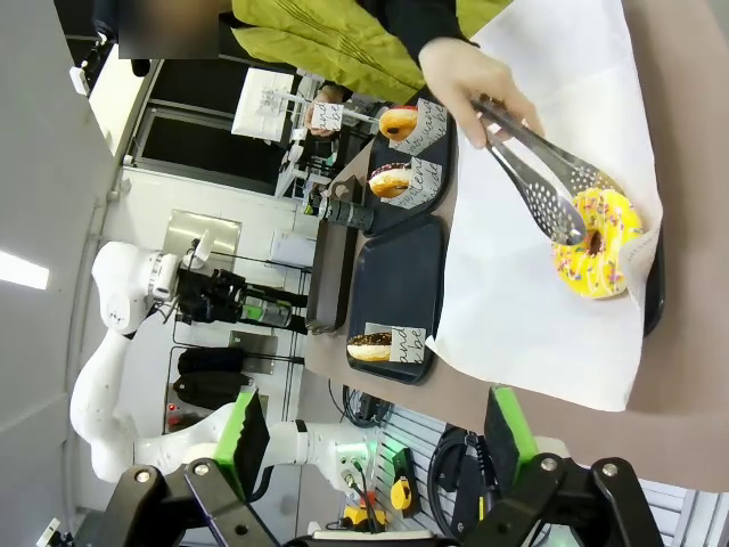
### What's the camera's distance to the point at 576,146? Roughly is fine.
1 ft

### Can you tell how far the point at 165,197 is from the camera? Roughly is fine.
12 ft

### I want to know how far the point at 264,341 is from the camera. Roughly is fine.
13 ft

